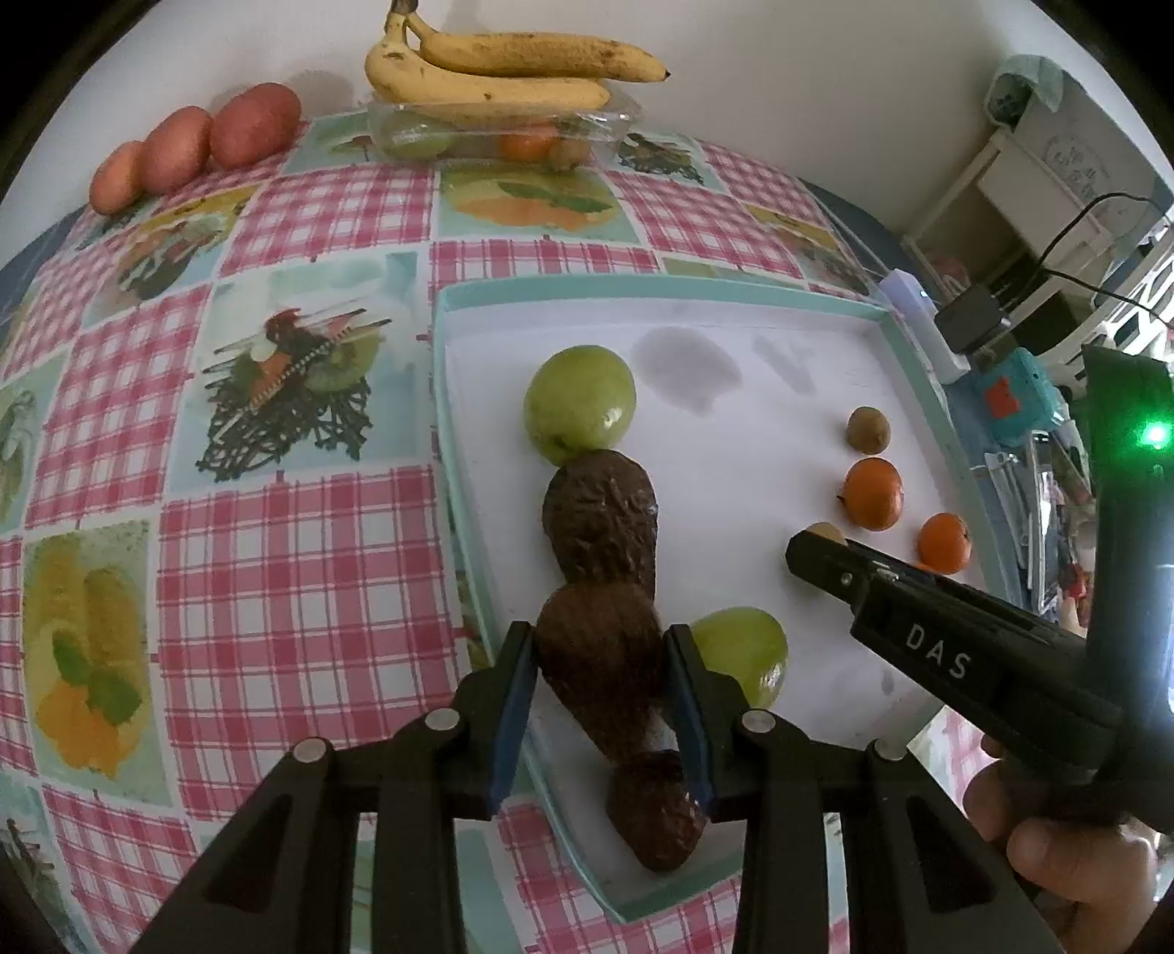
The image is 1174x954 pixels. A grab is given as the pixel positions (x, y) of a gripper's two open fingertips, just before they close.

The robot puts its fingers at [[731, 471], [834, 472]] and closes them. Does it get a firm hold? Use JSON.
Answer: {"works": false, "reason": "misses"}

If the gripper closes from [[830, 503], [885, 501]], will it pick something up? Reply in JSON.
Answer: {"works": true}

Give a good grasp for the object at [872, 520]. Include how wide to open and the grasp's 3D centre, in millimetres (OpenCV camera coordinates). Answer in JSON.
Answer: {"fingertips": [[845, 445], [872, 564]], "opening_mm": 64, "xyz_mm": [135, -7, 201]}

